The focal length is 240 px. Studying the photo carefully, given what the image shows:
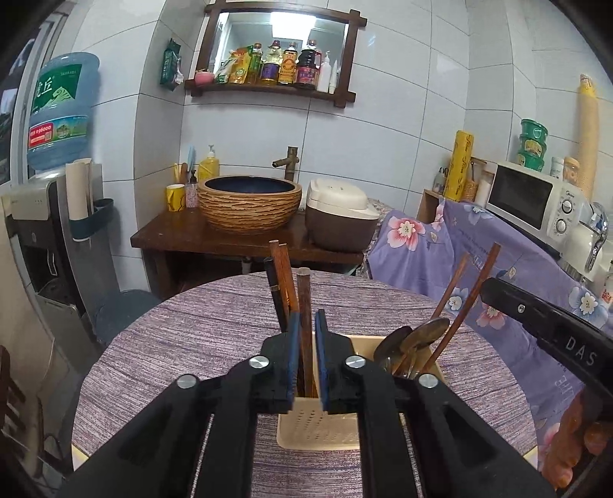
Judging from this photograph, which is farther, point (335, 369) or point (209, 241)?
point (209, 241)

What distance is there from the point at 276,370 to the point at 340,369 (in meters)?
0.022

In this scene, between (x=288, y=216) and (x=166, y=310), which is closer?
(x=166, y=310)

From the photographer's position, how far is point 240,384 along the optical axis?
0.218 ft

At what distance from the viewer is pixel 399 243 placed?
2.443 ft

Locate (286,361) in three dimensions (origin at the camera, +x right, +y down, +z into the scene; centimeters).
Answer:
(-0.8, 3.8, 8.0)

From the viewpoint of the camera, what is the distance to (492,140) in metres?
0.798

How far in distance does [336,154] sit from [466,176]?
0.664 m

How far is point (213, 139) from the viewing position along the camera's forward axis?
3.055 ft

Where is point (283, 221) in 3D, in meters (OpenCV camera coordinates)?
(-0.079, -0.119, 0.789)

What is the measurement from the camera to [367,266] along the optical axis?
0.763 metres

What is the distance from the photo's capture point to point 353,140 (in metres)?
1.011

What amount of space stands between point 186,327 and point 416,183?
1243 mm

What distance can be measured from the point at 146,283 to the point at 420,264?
3.417 feet

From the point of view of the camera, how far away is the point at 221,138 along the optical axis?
93.7 centimetres

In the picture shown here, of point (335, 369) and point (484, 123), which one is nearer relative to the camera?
point (335, 369)

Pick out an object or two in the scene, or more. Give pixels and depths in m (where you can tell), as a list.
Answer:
- microwave (536, 197)
- dark wooden stand (215, 239): 0.702 m
- wall shelf (267, 89): 0.812 m
- tablecloth (191, 344): 0.333 m
- chopsticks (304, 306): 0.130 m
- utensil basket (317, 428): 0.177 m

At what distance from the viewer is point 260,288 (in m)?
0.505
